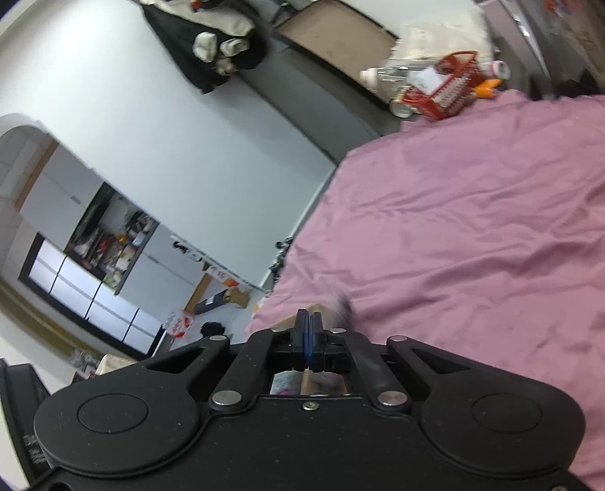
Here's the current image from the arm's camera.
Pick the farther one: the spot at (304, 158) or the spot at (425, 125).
spot at (304, 158)
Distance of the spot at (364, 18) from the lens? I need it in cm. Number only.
73.0
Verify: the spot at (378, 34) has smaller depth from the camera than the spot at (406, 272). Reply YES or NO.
NO
